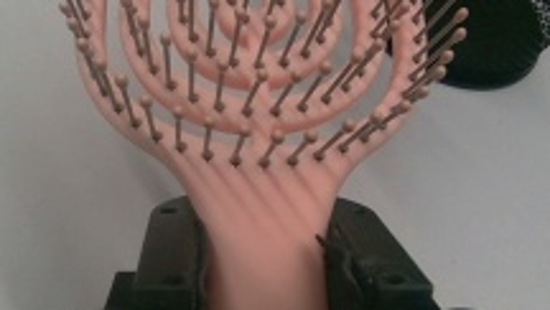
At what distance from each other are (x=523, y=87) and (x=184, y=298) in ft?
0.672

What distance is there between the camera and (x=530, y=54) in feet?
0.751

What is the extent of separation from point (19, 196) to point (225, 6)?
0.093m

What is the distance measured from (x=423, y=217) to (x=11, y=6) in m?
0.159

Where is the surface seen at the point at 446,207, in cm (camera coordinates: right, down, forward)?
(5.6, 1.8, 19.0)

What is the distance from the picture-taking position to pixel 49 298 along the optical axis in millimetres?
135

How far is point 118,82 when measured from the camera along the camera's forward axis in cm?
9.0

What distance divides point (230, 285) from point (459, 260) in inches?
4.47

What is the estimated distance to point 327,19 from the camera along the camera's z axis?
0.093m

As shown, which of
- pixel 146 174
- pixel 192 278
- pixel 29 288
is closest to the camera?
pixel 192 278

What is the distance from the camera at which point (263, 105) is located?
0.092m

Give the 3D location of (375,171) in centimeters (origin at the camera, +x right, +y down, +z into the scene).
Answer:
(3.3, 0.6, 19.0)

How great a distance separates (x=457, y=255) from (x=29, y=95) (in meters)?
0.145

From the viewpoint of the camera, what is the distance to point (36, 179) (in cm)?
15.4

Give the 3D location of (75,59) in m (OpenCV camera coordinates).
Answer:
(-0.068, -0.032, 0.184)

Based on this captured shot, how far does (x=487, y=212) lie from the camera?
0.634 feet

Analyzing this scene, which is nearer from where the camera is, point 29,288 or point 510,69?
point 29,288

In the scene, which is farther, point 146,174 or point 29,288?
point 146,174

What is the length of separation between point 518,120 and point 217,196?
172mm

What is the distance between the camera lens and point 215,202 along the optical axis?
88 millimetres

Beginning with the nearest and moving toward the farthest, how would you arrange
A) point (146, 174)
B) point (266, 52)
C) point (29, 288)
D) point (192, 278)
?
point (192, 278) → point (266, 52) → point (29, 288) → point (146, 174)

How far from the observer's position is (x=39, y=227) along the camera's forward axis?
0.478 ft

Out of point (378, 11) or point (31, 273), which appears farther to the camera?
point (31, 273)
